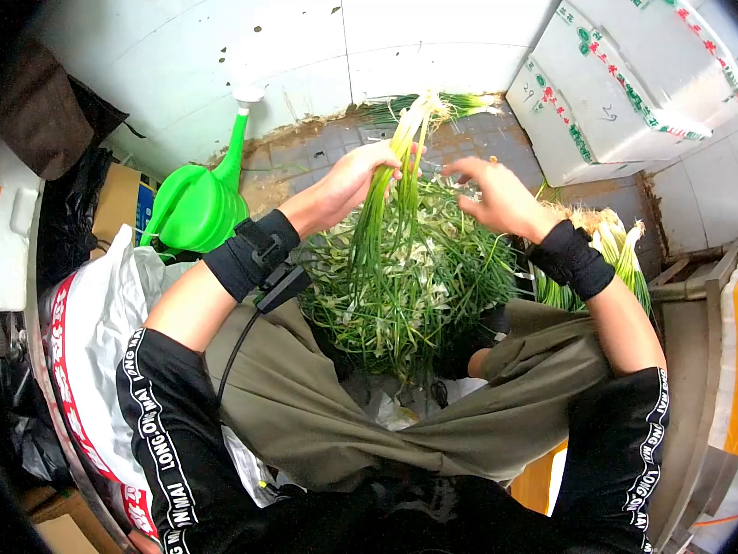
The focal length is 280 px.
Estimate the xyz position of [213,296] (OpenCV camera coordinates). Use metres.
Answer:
(-0.146, 0.018, 0.236)

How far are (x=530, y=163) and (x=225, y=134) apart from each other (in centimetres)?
100.5

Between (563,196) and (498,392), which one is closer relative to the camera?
(498,392)

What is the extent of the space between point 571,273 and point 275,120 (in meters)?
0.873

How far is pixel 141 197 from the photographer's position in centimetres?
59.5

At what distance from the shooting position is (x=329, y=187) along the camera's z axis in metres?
0.270

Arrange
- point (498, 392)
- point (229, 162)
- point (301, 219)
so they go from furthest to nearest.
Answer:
1. point (229, 162)
2. point (498, 392)
3. point (301, 219)

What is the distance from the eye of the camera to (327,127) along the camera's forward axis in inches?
33.30

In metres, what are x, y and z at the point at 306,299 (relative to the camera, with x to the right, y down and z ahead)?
(-0.171, 0.061, 0.760)

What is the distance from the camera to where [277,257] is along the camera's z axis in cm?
27.7

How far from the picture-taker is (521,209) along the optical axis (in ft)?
0.913

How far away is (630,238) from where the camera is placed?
46.9 centimetres

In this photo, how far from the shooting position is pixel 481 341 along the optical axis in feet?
2.380

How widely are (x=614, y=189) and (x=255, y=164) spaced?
4.561 feet

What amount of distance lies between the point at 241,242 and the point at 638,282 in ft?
2.866

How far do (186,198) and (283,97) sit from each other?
1.271ft

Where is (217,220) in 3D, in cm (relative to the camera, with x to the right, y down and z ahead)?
(-38.2, -14.0, 62.8)

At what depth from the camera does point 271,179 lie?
843 mm

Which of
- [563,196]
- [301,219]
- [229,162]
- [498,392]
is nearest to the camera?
[301,219]

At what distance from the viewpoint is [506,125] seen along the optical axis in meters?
0.825

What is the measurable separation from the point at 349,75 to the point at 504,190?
2.045 feet
